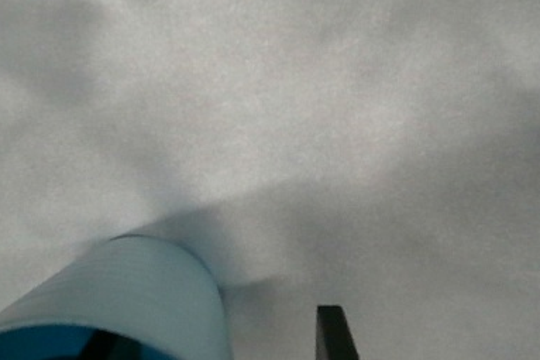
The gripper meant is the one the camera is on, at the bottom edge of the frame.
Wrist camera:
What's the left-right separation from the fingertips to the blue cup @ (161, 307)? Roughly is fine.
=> Left by 14 mm.
